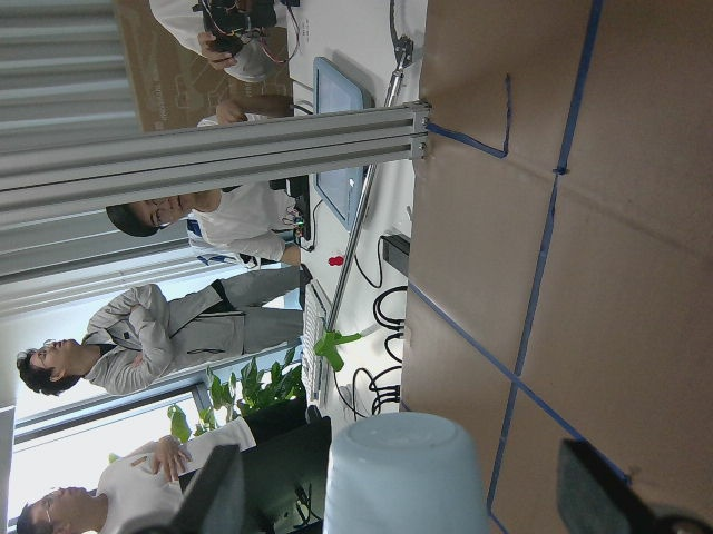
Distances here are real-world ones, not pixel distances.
What's the length of the vector from point (x=465, y=361) to point (x=643, y=235)?
about 326 mm
Tell me if point (x=136, y=350) is beyond 3000 mm from the camera. Write 1 for yes and 0 for no.
0
Can you tell if point (x=643, y=235) is closer to the camera than point (x=329, y=181)? Write 1 for yes and 0 for no.
1
Work out which of point (x=576, y=165) and point (x=465, y=361) is closer to the camera.
point (x=576, y=165)
In this photo, does point (x=692, y=214) lie less than 200 mm from the point the shot was taken from? Write 1 for yes and 0 for no.
0
Could you estimate how far point (x=671, y=116) is from the camera?
about 373 mm
What is the true 3D distance from point (x=692, y=214) to point (x=329, y=181)?
about 799 mm
Distance from point (x=671, y=116) to point (x=136, y=350)?
about 1842 mm
